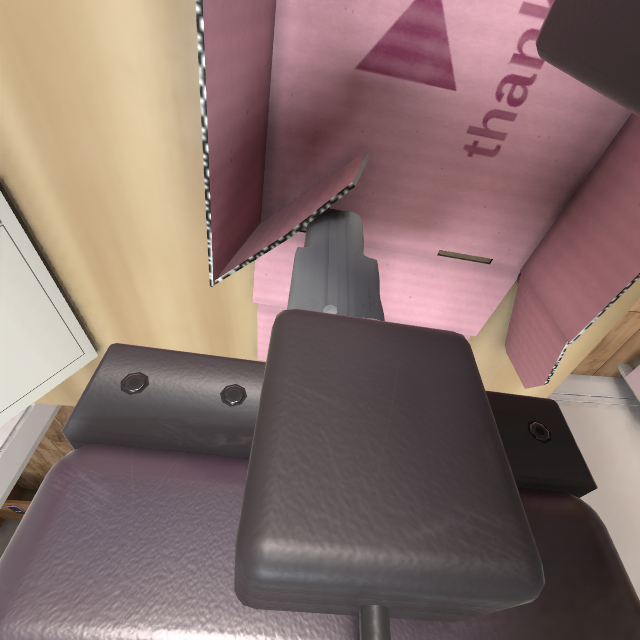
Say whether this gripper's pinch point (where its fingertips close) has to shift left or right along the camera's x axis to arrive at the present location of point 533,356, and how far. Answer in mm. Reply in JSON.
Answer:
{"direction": "right", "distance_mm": 114}

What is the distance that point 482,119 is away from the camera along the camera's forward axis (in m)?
0.149

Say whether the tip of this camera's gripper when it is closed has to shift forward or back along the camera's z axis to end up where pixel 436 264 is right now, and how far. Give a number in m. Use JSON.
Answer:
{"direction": "forward", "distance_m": 0.047}

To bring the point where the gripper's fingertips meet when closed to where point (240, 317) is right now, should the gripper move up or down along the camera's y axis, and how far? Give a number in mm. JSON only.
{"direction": "down", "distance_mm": 32}

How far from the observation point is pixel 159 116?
0.507 ft

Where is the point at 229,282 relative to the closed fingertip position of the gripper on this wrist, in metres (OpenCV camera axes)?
(-0.057, 0.012, 0.063)

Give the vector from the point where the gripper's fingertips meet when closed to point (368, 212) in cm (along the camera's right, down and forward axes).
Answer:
(1.9, -1.8, 2.6)

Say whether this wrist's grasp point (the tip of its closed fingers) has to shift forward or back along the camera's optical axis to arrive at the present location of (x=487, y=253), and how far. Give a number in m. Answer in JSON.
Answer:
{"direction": "forward", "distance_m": 0.040}

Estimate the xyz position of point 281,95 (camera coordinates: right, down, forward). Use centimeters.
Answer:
(-1.5, -8.8, 14.6)

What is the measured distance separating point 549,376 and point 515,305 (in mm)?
45

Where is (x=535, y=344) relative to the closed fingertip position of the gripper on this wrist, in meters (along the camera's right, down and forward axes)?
(0.112, 0.047, 0.046)

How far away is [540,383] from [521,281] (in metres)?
0.057

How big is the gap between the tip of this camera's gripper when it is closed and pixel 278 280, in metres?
0.066

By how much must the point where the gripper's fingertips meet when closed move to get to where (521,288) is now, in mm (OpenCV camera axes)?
(106, 16, 50)

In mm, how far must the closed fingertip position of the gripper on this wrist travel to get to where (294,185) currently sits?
37

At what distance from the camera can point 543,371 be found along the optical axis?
7.78 inches

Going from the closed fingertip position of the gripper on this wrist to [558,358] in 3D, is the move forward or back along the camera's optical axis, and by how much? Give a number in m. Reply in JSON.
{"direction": "forward", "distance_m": 0.025}

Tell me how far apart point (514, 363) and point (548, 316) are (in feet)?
0.208

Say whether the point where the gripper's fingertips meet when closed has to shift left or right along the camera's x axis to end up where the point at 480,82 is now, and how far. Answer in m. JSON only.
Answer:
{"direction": "right", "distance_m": 0.056}

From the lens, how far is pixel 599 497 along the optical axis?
124.3 cm
